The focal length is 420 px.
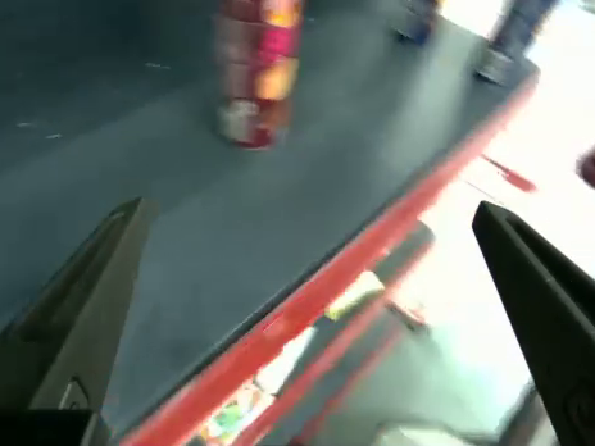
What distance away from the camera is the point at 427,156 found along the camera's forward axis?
473 mm

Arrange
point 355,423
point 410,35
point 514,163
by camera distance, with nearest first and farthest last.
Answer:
point 410,35, point 514,163, point 355,423

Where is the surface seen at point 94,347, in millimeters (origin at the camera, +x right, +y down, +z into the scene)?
(-42, 26, 83)

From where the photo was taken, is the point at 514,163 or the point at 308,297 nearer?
the point at 308,297

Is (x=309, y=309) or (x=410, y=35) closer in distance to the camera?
(x=309, y=309)

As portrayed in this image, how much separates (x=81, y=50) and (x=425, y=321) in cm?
121.5

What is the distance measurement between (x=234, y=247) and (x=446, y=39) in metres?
0.482

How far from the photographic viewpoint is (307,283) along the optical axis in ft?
1.200

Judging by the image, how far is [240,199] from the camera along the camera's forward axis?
1.371 feet

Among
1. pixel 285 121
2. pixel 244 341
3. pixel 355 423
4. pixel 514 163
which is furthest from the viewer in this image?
pixel 355 423

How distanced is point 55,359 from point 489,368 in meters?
1.449

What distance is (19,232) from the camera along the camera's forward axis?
37.5 centimetres

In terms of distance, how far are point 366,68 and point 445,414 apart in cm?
106.9

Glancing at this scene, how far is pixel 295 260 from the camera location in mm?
378

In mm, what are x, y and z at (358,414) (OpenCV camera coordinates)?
(170, 541, 1174)

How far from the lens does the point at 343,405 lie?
45.87 inches

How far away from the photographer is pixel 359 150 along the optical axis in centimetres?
47.3

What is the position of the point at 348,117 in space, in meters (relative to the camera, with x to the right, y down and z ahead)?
(0.060, -0.126, 0.508)

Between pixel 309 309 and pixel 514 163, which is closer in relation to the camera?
pixel 309 309

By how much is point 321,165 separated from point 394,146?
0.091 metres

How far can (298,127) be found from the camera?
0.491 m

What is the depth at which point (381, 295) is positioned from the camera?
0.855m

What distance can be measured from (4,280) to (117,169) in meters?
0.148
